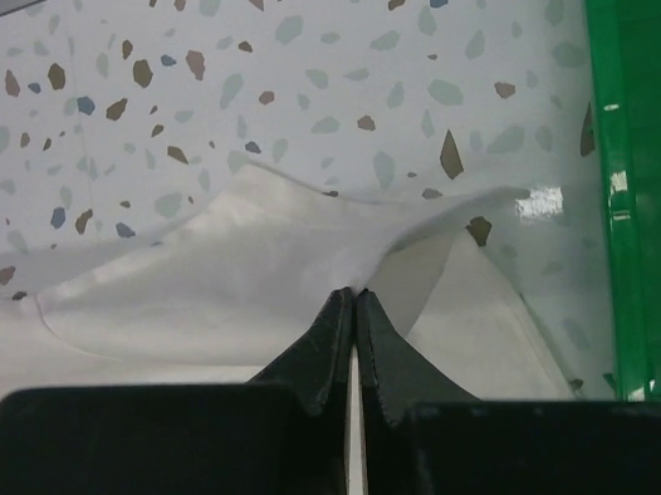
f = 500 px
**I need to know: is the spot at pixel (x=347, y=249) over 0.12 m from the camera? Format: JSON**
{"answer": true}

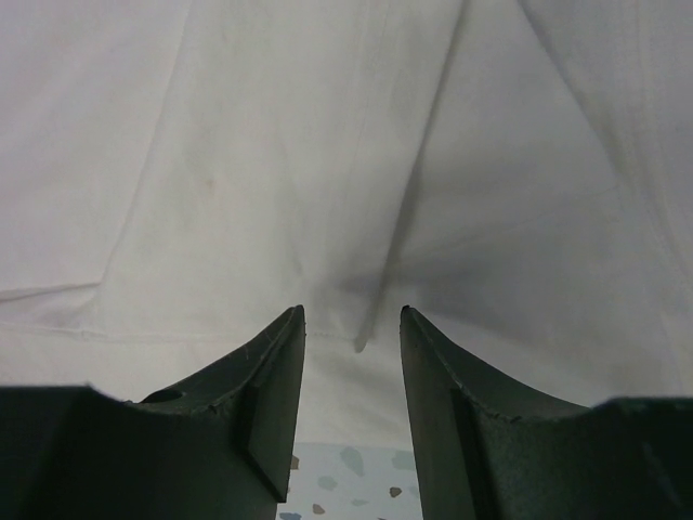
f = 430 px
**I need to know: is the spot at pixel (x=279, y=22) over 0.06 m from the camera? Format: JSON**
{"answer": true}

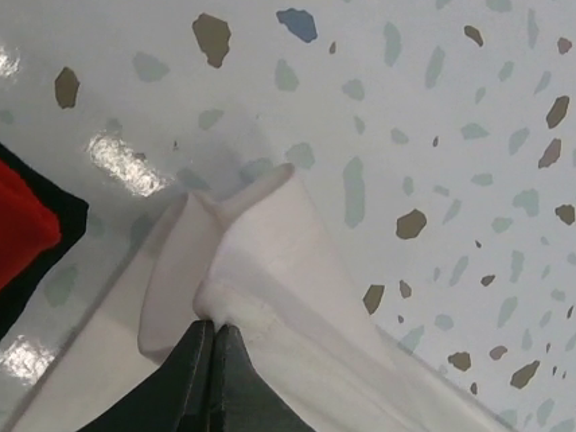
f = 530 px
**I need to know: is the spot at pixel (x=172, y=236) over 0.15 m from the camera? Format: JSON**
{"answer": true}

